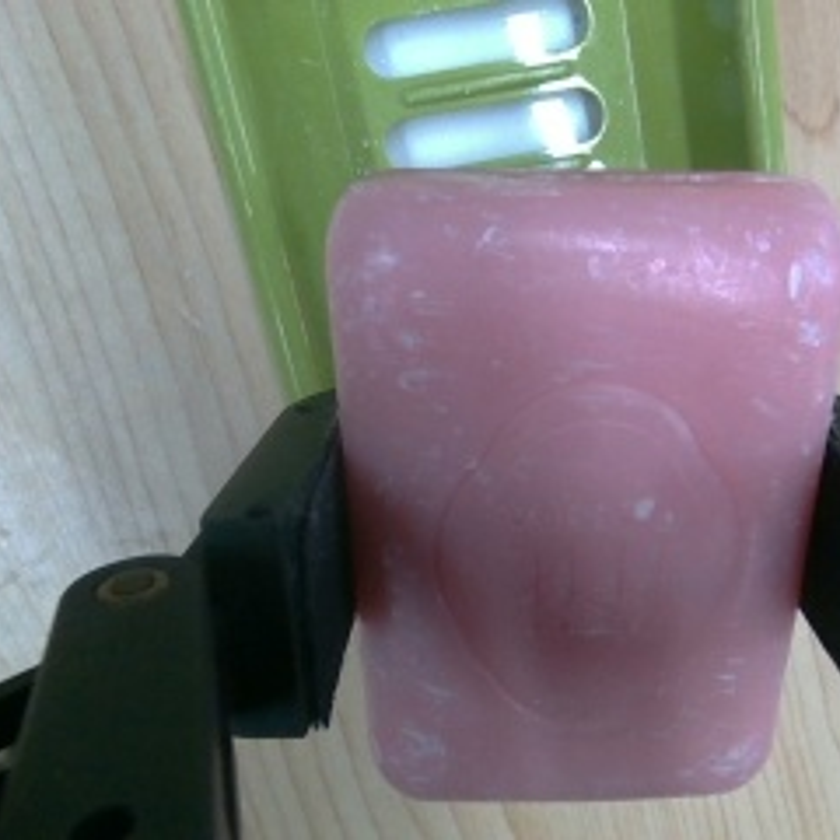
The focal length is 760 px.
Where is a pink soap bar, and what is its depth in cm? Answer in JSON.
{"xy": [586, 320], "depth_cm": 6.5}
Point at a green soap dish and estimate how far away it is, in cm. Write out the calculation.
Position in the image: (355, 89)
Edges: (231, 201), (773, 63)
Size in pixels = sqrt((773 - 231)**2 + (201 - 63)**2) = 559 px
Physical size ~ 9.3 cm
Distance from the camera = focal length * physical size / size in pixels = 760 * 9.3 / 559 = 12.6 cm
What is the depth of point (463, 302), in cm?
6.6
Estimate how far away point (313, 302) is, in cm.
12.9
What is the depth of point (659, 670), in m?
0.077
